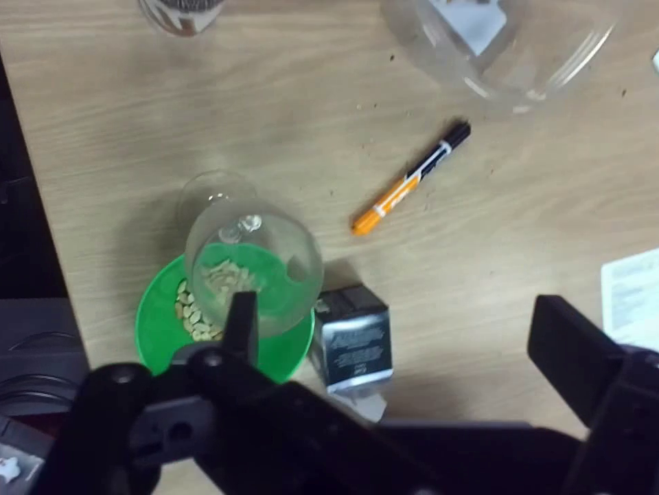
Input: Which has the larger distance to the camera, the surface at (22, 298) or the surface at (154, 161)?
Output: The surface at (22, 298)
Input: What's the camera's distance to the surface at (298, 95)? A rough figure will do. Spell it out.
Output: Forty-eight centimetres
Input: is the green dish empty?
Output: No, there are pale seed- or nut-like pieces in it.
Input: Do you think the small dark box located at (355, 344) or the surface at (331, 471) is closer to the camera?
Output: The surface at (331, 471)
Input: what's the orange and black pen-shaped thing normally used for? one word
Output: Writing
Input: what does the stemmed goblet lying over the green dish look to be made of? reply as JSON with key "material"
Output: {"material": "clear glass or plastic"}
